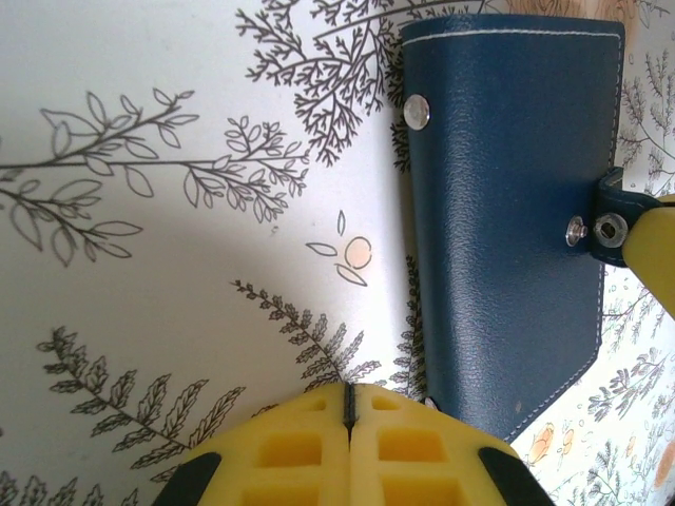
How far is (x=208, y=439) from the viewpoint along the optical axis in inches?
3.06

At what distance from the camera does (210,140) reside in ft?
0.219

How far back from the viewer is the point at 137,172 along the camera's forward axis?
0.062 meters

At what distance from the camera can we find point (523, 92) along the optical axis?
87 mm

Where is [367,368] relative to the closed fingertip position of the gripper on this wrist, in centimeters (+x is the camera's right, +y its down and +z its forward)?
(0.5, -0.7, 0.5)

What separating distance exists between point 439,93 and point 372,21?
2.0cm

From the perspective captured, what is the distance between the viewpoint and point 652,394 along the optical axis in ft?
0.823

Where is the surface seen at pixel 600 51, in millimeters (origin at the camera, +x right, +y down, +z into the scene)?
(65, -51, 102)

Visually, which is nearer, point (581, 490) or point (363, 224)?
point (363, 224)

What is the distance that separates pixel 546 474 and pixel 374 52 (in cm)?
18.7

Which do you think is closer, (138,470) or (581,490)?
(138,470)

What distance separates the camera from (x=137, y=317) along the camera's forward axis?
6.6 cm

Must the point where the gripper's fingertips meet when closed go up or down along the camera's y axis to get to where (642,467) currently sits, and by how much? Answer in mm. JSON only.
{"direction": "down", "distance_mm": 109}

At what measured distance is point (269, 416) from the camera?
75 mm

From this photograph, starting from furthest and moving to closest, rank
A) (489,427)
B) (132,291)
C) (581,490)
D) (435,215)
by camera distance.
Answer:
(581,490) > (489,427) > (435,215) > (132,291)

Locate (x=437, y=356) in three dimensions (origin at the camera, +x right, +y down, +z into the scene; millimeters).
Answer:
(23, 25, 98)

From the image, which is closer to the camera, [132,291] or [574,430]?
[132,291]

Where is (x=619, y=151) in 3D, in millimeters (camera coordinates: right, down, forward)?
(107, -39, 156)

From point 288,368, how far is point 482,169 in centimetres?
5.8

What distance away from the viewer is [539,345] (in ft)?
0.378

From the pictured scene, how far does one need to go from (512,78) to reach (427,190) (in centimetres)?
2.9

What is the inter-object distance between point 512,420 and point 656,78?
0.148 meters

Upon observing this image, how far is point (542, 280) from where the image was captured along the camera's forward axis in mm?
108

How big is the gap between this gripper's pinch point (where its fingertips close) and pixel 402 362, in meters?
0.020

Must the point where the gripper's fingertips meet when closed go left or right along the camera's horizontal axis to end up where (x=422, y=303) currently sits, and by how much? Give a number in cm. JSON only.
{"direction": "right", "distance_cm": 1.8}

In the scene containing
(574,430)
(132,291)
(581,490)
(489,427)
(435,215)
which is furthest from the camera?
(581,490)

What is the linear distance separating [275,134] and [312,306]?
3.5cm
